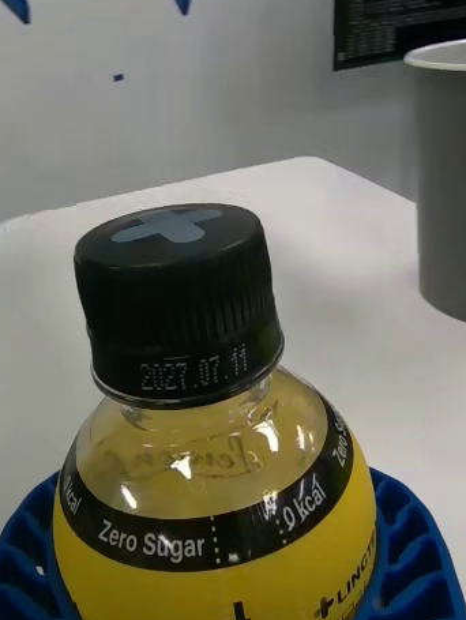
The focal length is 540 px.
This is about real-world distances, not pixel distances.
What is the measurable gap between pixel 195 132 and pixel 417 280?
1341 millimetres

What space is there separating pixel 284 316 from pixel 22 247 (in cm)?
43.8

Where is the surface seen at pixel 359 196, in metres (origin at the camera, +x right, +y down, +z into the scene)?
(0.192, -0.172, 0.815)

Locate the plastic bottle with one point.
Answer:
(210, 503)

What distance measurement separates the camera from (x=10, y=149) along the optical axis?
157.0 centimetres

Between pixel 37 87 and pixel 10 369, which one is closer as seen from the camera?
pixel 10 369

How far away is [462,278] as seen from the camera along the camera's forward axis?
0.486m

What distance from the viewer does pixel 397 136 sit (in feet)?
6.805

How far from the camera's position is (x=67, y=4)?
1464 mm

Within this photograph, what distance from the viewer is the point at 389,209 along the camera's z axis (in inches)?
30.08

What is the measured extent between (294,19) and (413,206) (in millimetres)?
1256

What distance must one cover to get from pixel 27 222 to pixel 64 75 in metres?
0.883

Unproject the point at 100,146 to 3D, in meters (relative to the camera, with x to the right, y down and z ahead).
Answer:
(-0.418, -0.515, 1.665)

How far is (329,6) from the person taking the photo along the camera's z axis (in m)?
1.749

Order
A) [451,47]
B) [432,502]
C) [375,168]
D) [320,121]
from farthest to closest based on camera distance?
[375,168]
[320,121]
[451,47]
[432,502]

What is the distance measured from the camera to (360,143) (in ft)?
6.637

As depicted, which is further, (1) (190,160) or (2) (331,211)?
(1) (190,160)

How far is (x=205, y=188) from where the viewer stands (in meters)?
0.929
